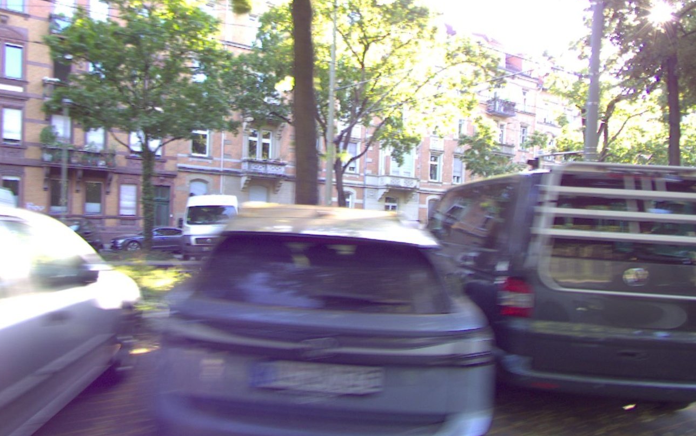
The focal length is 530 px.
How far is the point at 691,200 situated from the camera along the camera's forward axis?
414 cm

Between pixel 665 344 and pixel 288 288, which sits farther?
pixel 665 344

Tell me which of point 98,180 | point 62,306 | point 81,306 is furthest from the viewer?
point 98,180

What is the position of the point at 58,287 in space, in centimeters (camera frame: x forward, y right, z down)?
(319, -183, 42)

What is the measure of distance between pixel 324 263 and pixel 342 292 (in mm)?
260

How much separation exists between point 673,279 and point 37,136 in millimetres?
31142

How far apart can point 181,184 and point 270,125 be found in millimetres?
7773

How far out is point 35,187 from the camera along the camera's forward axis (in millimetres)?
28410

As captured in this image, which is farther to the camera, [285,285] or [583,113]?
[583,113]

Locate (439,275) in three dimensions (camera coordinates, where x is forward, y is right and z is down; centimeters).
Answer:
(268, 45, 27)

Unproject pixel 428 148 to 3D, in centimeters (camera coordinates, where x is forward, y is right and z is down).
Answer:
(4744, 680, -581)

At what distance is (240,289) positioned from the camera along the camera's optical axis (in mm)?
2476

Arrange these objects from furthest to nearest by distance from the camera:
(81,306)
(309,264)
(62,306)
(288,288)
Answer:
(81,306) > (62,306) > (309,264) > (288,288)

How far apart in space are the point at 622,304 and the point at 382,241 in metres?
2.34

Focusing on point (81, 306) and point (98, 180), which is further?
point (98, 180)

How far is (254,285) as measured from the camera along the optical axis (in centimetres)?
238

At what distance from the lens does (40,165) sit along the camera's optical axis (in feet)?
93.8

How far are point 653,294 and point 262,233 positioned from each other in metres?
3.04

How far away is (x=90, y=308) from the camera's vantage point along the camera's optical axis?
11.6 feet

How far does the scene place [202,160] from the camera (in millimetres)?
34593

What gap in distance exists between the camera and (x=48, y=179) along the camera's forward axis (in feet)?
95.1

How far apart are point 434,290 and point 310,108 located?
263 inches

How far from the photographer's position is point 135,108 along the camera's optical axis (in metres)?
19.9
